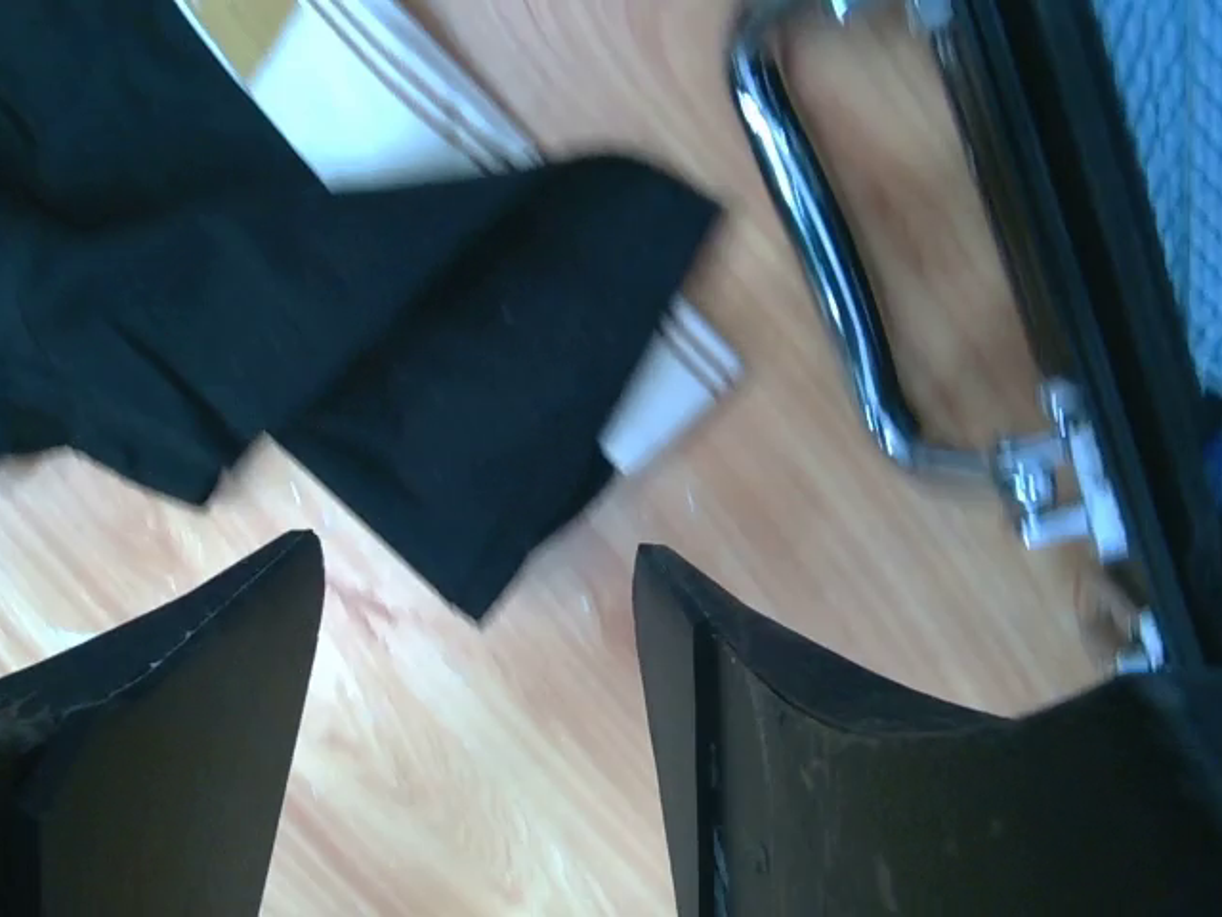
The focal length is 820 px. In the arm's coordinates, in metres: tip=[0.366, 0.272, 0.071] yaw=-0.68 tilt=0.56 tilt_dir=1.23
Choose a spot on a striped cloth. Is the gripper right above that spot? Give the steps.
Striped cloth: at (1215, 58)
Spot straight below the gripper: (526, 458)
Offset right in the image ≈ 0.109 m
Offset up in the image ≈ 0.080 m
Image right, in the arm's axes = (cos(yaw), sin(yaw)) = (cos(-0.68), sin(-0.68)) = (0.778, -0.629)
Image up, in the arm's axes = (-sin(yaw), cos(yaw)) = (0.629, 0.778)
Move = offset right × image right + offset up × image up = 0.109 × (0.778, -0.629) + 0.080 × (0.629, 0.778) = (0.135, -0.006) m
New position = tip + move = (0.366, 0.272) + (0.135, -0.006) = (0.501, 0.266) m
Distance to move = √(0.135² + (-0.006)²) = 0.135 m
Lined up (within 0.02 m)? 0.135 ≥ 0.02, so no
